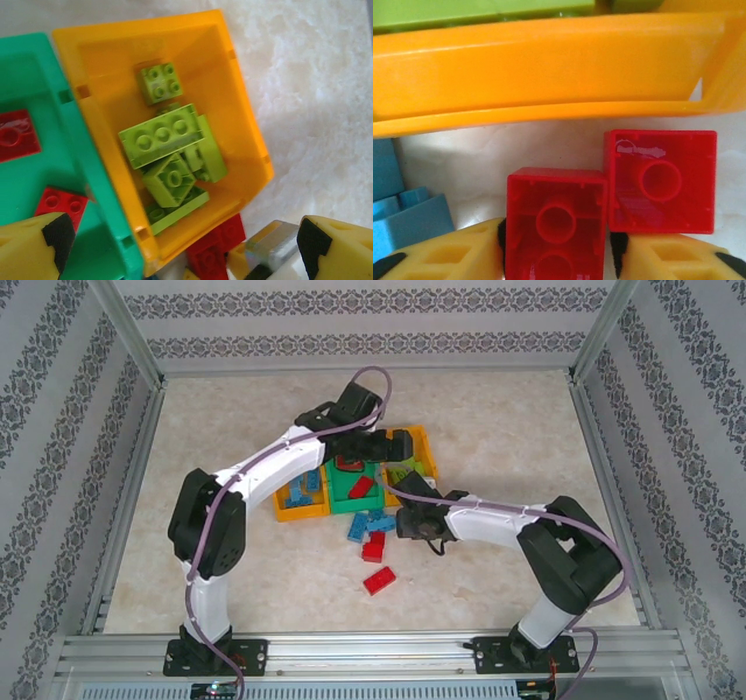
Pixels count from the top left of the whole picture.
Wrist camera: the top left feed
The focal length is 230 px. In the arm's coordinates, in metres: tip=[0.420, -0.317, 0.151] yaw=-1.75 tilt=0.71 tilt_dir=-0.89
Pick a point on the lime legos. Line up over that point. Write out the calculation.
Lime legos: at (166, 140)
Going straight down, the gripper lands at: (144, 204)
Offset right in the picture ≈ 0.031 m
Offset up in the picture ≈ 0.041 m
Picture right, in the arm's axes = (cos(yaw), sin(yaw)) = (cos(-1.75), sin(-1.75)) = (-0.178, -0.984)
Picture up, in the arm's axes = (-sin(yaw), cos(yaw)) = (0.984, -0.178)
Move = offset right × picture right + offset up × picture up = 0.031 × (-0.178, -0.984) + 0.041 × (0.984, -0.178) = (0.035, -0.038) m
Target = tip + move = (0.420, -0.317) + (0.035, -0.038) = (0.455, -0.355) m
Length of the move = √(0.035² + (-0.038)²) = 0.052 m
Lined up before moving (within 0.02 m)? 0.052 ≥ 0.02, so no
